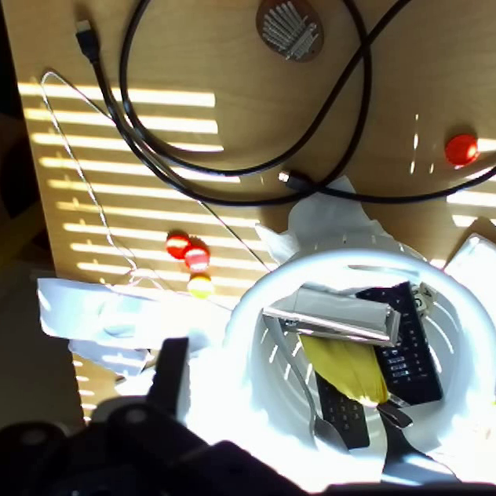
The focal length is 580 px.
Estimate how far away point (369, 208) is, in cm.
63.9
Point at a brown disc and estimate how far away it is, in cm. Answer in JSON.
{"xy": [290, 31], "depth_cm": 54.7}
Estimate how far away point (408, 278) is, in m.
0.519
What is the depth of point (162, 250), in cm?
71.7
